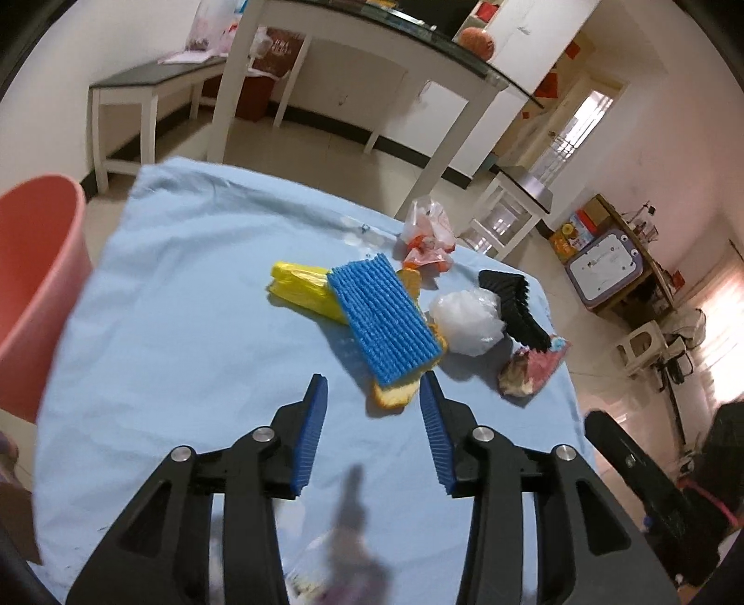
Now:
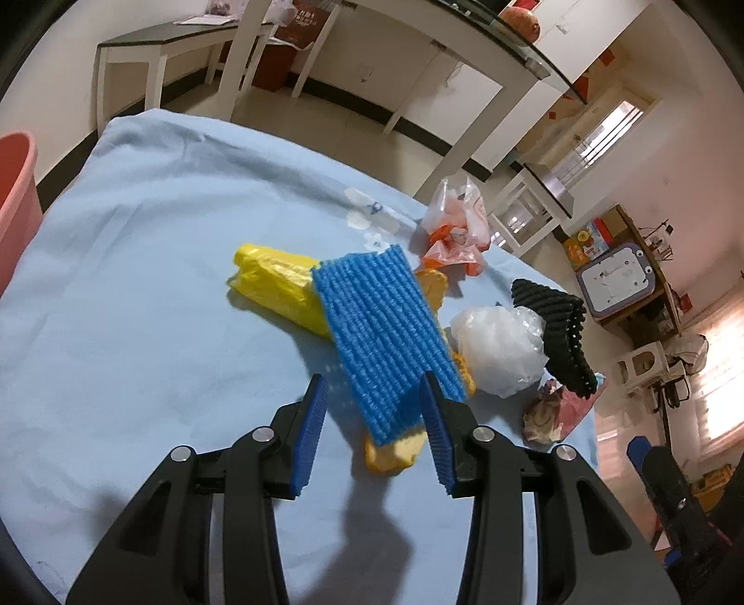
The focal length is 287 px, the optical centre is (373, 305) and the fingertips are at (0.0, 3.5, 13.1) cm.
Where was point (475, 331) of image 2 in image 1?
[445, 308]
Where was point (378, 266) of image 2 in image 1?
[370, 268]
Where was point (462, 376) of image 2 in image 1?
[437, 338]
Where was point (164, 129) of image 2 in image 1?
[194, 176]
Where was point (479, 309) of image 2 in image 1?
[448, 293]
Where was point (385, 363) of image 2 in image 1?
[381, 330]
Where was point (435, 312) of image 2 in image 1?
[414, 298]
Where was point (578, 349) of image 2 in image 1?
[526, 313]
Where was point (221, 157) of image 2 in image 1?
[244, 199]
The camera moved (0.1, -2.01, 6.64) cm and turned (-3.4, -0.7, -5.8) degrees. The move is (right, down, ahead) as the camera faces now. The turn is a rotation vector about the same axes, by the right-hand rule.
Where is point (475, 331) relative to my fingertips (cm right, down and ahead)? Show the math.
In image 1: (445, 308)
Lens distortion: small
Corrected for the turn = (445, 308) rotated by (3.4, 0.7, 5.8) degrees = (449, 298)
Disparity in y = 298 − 331 = -33 px
Pixels from centre = 298 − 305 = -7 px
Depth = (focal length × move down − pixels from centre × move ahead) / disparity = (287 × (-2.01) − (-7) × 6.64) / (-33) = (-576.87 − (-46.48)) / (-33) = -530.39 / (-33) = 16.1 cm
Right of the camera ≈ 6.0 cm
Down from the camera ≈ 1.5 cm
From the fingertips = (right, down, depth) − fingertips = (6.0, 1.5, 16.1) − (0.0, 3.5, 13.1) = (6.0, -2.0, 3.0) cm
Would closing now pinch that exact spot? no
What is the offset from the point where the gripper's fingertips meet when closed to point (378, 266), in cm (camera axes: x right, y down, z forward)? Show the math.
In image 1: (370, 268)
Lens distortion: small
Corrected for the turn = (370, 268) rotated by (3.4, 0.7, 5.8) degrees = (378, 251)
Disparity in y = 251 − 266 = -15 px
Pixels from centre = 251 − 305 = -54 px
Depth = (focal length × move down − pixels from centre × move ahead) / disparity = (287 × (-2.01) − (-54) × 6.64) / (-15) = (-576.87 − (-358.56)) / (-15) = -218.31 / (-15) = 14.6 cm
Right of the camera = (x − centre x) × depth / focal length = (378 − 373) × 14.6 / 287 = 0.3 cm
Down from the camera = (y − centre y) × depth / focal length = (266 − 305) × 14.6 / 287 = -2.0 cm
From the fingertips = (right, down, depth) − fingertips = (0.3, -2.0, 14.6) − (0.0, 3.5, 13.1) = (0.3, -5.5, 1.5) cm
Would closing now pinch that exact spot? no
